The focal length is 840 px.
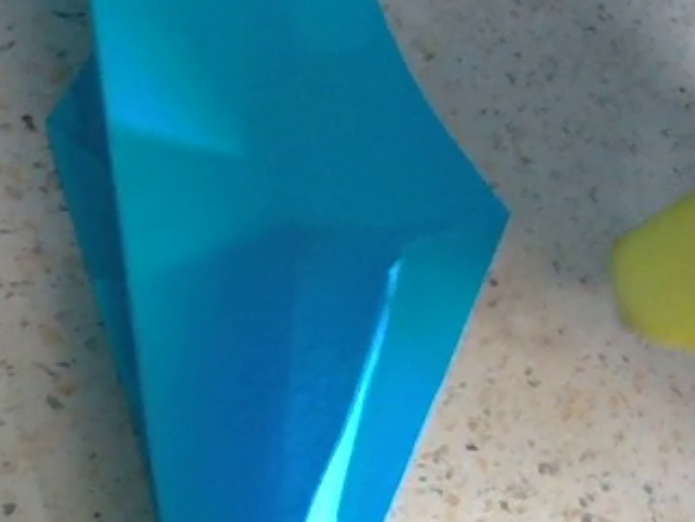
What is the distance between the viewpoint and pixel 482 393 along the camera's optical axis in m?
0.189

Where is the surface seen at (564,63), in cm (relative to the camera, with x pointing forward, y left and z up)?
(24.4, -6.0, 5.5)

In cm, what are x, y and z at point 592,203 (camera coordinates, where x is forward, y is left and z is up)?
(23.0, -6.4, 1.5)

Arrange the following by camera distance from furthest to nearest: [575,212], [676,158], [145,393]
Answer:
[676,158] → [575,212] → [145,393]

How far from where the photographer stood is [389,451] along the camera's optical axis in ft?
0.505

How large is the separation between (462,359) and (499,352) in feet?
0.037

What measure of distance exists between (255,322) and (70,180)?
0.144 ft

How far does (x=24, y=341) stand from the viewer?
0.459ft

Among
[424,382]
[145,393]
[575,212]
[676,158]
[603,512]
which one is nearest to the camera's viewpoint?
[145,393]

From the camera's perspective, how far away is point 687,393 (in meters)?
0.225

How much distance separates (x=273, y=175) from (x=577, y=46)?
0.411 ft

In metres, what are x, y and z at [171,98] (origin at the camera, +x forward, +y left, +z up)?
(0.151, 0.032, 0.029)

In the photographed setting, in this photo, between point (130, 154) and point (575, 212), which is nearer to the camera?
point (130, 154)

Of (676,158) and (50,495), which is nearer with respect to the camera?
(50,495)

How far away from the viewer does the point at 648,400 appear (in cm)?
21.7

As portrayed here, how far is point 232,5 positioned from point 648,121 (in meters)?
0.140

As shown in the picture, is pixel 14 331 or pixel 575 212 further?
pixel 575 212

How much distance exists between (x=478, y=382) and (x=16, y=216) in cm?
10.4

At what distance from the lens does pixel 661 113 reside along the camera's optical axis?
26.0cm

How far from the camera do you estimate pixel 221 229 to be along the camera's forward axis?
15.1 cm

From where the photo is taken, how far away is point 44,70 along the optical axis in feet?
0.522

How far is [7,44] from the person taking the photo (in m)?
0.157

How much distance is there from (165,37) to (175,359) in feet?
0.196
